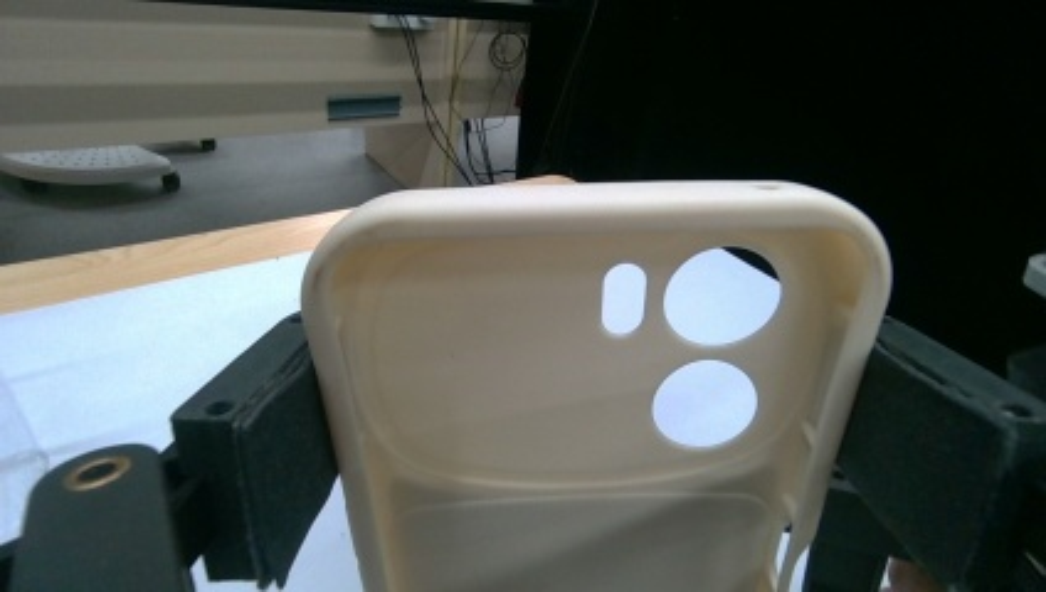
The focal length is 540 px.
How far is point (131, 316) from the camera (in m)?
0.346
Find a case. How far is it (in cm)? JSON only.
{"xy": [590, 386], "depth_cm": 8.4}
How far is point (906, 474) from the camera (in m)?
0.071
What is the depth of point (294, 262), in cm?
42.4
